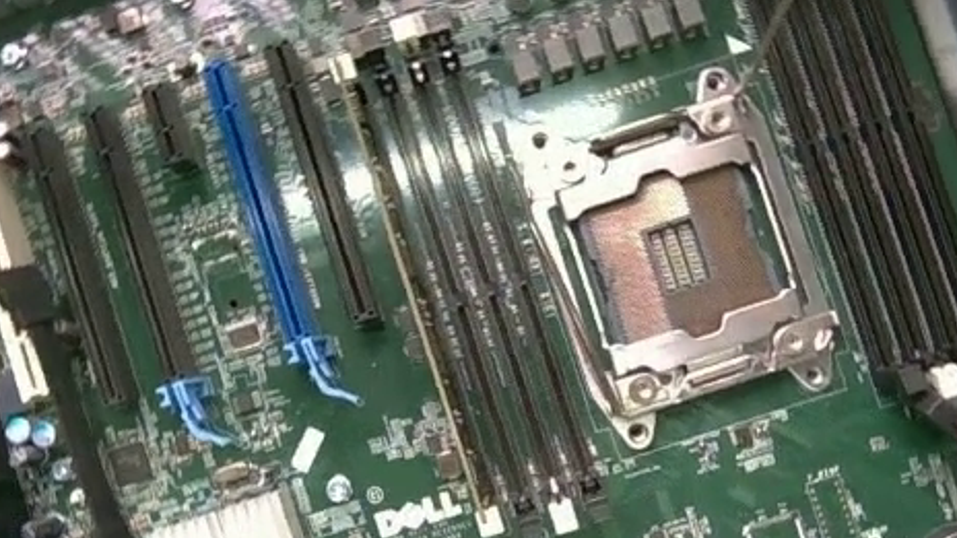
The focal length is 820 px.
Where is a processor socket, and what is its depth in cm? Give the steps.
Location: (687, 291)
Edge pixels: (631, 126), (724, 388)
Size in pixels = sqrt((724 - 631)^2 + (388 - 126)^2) = 278 px
Actual size ≈ 8.3 cm
Distance from the camera = focal length * actual size / size in pixels = 820 * 8.3 / 278 = 24.5 cm
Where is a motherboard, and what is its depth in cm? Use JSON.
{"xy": [469, 283], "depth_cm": 24.9}
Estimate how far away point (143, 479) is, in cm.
25.5
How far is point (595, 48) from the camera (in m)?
0.242
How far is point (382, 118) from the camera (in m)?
0.249
